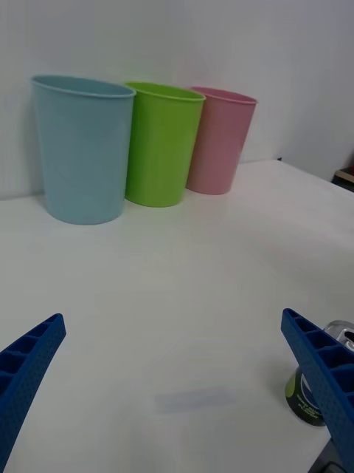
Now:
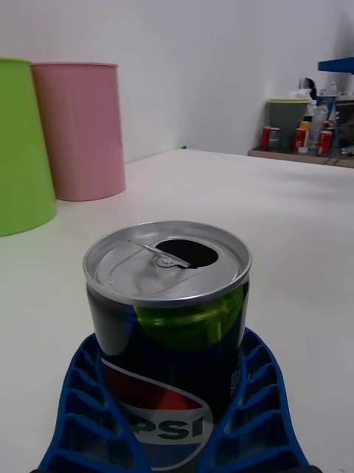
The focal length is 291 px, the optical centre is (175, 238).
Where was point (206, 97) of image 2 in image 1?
[314, 118]
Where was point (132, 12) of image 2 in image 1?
[277, 46]
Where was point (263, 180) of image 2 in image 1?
[341, 214]
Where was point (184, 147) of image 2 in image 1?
[280, 159]
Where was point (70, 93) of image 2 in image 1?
[220, 119]
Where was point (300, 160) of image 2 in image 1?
out of view
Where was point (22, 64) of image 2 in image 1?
[202, 102]
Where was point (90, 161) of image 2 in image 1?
[215, 167]
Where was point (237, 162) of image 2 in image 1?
[323, 188]
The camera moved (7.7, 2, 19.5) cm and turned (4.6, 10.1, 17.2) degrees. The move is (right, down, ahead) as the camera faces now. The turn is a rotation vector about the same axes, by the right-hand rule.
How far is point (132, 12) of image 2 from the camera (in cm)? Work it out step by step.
Match in image 1: (277, 46)
Lens distortion: small
With the camera's turn undone = (277, 46) rotated by (-4.6, -10.1, -17.2) degrees = (167, 70)
Parallax in y = 70 - 12 = 58 px
Pixels from centre = 70 - 238 = -168 px
Depth = (focal length * move down - pixels from centre * move ahead) / parallax = (291 * 2 - (-168) * 19.5) / 58 = (582 - (-3276)) / 58 = 3858 / 58 = 66.5 cm
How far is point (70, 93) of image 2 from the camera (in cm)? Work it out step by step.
Match in image 1: (220, 119)
Lens distortion: small
With the camera's turn undone = (220, 119) rotated by (-4.6, -10.1, -17.2) degrees = (136, 145)
Parallax in x = 136 - 70 = 66 px
Pixels from centre = 136 - 175 = -39 px
Depth = (focal length * move right - pixels from centre * move ahead) / parallax = (291 * 7.7 - (-39) * 19.5) / 66 = (2240.7 - (-760.5)) / 66 = 3001.2 / 66 = 45.5 cm
